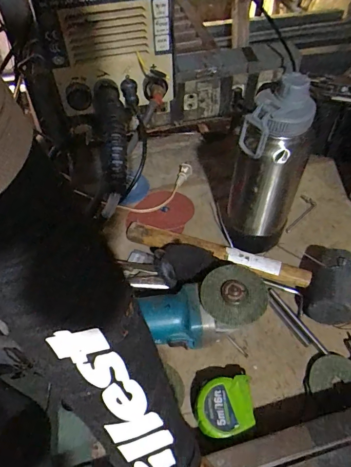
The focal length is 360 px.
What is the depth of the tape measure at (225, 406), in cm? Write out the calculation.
Edges: (224, 376), (224, 438)
Physical span: about 7.1 cm
Span in pixels = 438 - 376 = 62 px
Distance = focal length * physical span / span in pixels = 360 * 7.1 / 62 = 41.2 cm
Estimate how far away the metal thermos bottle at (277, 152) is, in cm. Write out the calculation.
Edges: (286, 73), (255, 253)
Physical span: about 23.8 cm
Span in pixels = sqrt((286 - 255)^2 + (253 - 73)^2) = 183 px
Distance = focal length * physical span / span in pixels = 360 * 23.8 / 183 = 46.8 cm
